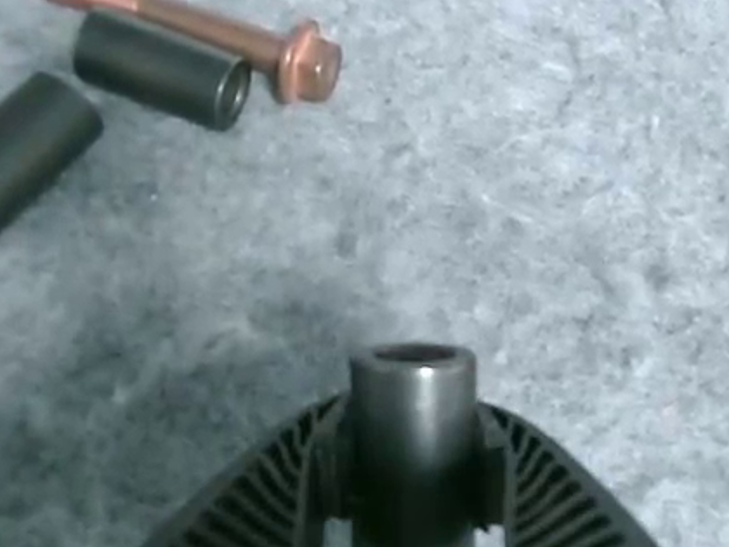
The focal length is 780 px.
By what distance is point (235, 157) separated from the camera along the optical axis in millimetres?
181

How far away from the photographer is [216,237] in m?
0.172

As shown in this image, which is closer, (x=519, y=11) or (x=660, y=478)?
(x=660, y=478)

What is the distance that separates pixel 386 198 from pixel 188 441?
67 millimetres

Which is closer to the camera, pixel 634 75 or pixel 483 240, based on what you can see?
pixel 483 240

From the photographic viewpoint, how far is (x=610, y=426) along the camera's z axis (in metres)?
0.160

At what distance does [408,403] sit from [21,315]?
3.48 inches

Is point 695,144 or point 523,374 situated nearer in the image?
point 523,374

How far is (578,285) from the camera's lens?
6.85 inches

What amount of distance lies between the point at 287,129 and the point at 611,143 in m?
0.081

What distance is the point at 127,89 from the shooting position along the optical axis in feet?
0.588

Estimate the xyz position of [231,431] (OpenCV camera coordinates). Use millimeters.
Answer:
(-25, 30, 155)

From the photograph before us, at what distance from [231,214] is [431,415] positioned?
80 mm

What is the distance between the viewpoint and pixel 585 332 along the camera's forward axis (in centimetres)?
16.9

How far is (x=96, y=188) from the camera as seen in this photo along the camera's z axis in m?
0.175

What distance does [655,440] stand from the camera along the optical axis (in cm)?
15.9

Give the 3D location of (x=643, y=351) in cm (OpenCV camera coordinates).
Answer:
(6.2, 1.7, 16.8)
